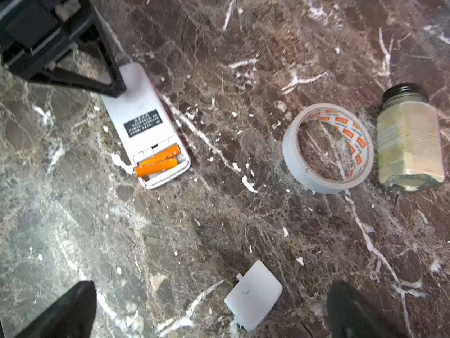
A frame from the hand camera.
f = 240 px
The left/right displacement of the small white rounded battery cover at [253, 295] relative to the tool tip is 4 cm to the right.
Counting only the direction the gripper points, the small white rounded battery cover is ahead of the jaw tips by 8 cm.
